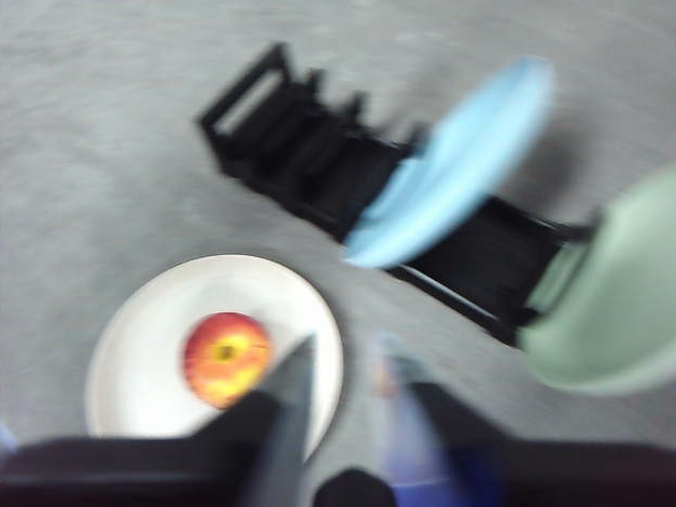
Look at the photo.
How far does the camera sit from the spot at pixel (x=215, y=214)?

about 0.48 metres

Ranking the spot at pixel (x=174, y=344) and the spot at pixel (x=557, y=22) by distance from the camera, which comes out farther?

the spot at pixel (x=557, y=22)

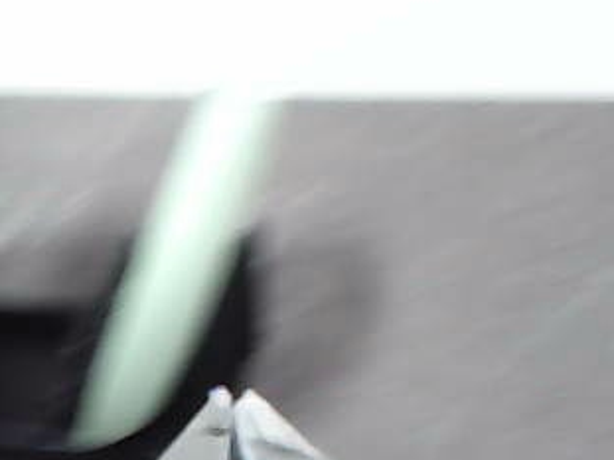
How far does the camera sit from the spot at pixel (x=139, y=186)?

about 0.67 metres

Ranking the spot at pixel (x=466, y=261) and the spot at pixel (x=593, y=121) by distance from the camera, which comes out farther?

the spot at pixel (x=593, y=121)

